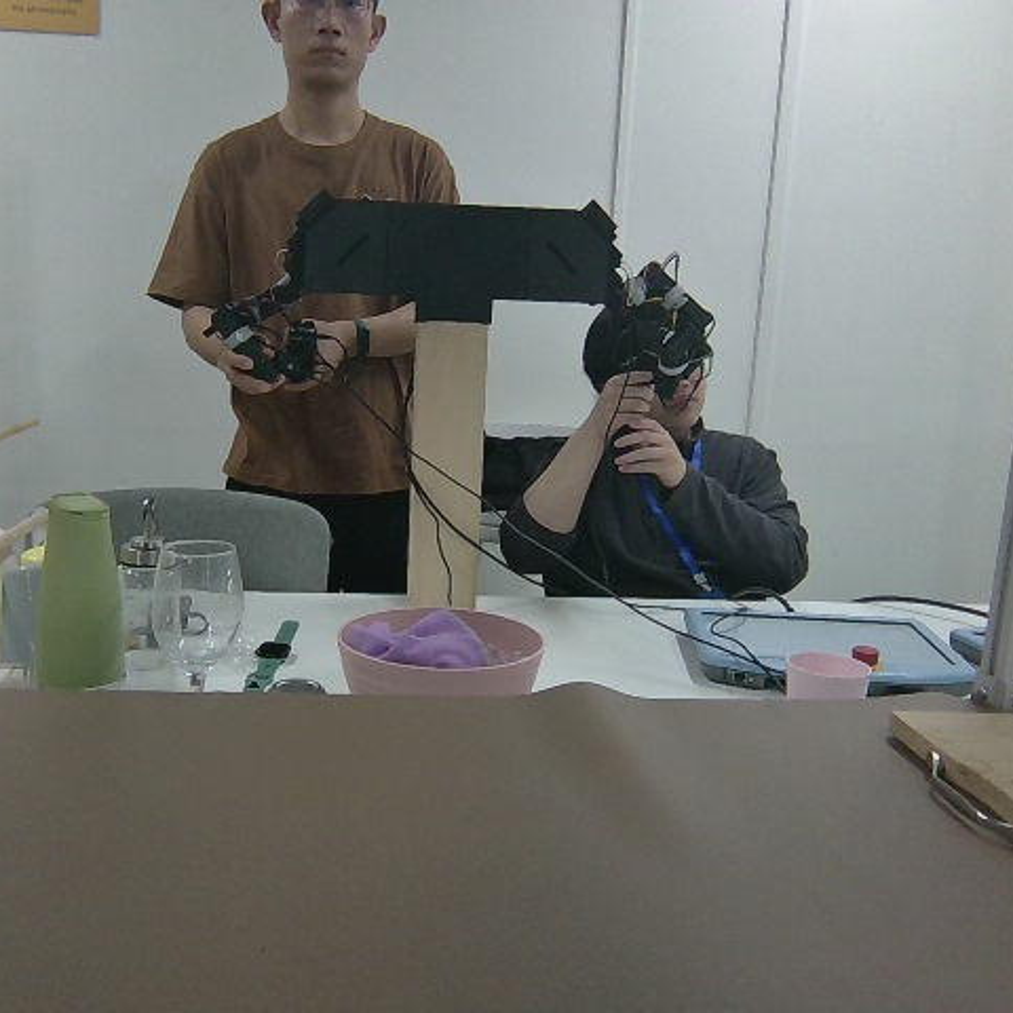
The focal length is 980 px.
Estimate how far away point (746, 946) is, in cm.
45.3
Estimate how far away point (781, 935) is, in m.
0.46
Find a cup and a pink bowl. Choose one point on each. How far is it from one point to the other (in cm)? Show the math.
Cup: at (815, 674), depth ≈ 90.2 cm
Pink bowl: at (501, 638), depth ≈ 98.3 cm
Offset in the image plane ≈ 28.3 cm
Depth offset = 98.3 - 90.2 = 8.1 cm
Total distance = √(offset in the image plane² + depth offset²) = √(28.3² + 8.1²) = 29.4 cm
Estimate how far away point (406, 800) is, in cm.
57.9
